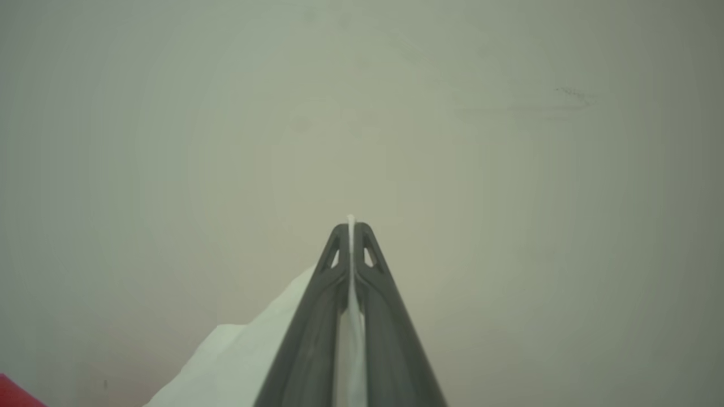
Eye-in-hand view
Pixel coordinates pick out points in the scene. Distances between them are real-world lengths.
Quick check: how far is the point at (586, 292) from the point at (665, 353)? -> around 0.07 m
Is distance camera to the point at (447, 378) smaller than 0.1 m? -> no
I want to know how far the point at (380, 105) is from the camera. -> around 0.29 m
